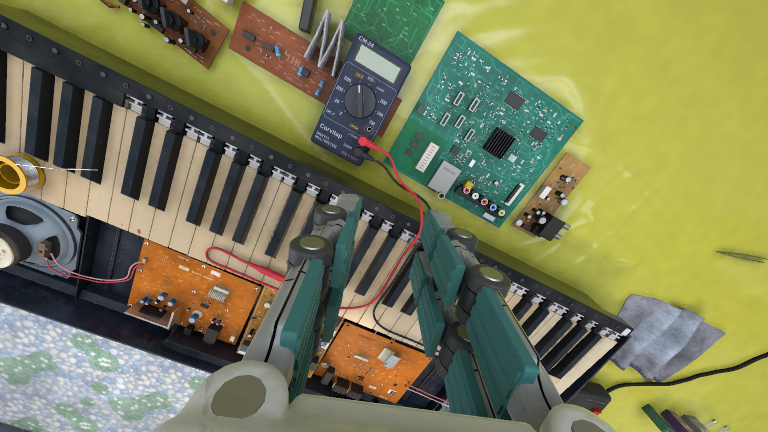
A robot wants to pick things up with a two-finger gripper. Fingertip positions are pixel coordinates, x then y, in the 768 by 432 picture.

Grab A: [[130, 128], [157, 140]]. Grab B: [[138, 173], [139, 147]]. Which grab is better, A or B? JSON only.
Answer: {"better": "A", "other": "too_narrow"}

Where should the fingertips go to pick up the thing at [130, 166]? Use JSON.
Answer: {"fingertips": [[124, 155], [153, 166]]}

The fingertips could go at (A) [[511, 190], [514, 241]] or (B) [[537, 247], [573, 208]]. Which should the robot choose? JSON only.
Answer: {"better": "B", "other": "off_balance"}

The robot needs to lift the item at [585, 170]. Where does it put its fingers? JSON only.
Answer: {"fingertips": [[532, 187], [567, 208]]}

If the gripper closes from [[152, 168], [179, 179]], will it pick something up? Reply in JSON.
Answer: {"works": true}

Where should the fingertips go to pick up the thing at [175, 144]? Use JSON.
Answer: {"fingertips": [[150, 164], [182, 178]]}

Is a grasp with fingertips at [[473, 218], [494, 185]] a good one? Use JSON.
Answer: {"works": true}

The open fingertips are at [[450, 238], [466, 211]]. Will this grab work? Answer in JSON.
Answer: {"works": false, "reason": "misses"}

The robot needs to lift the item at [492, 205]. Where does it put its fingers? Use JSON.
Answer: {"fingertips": [[472, 211], [489, 189]]}

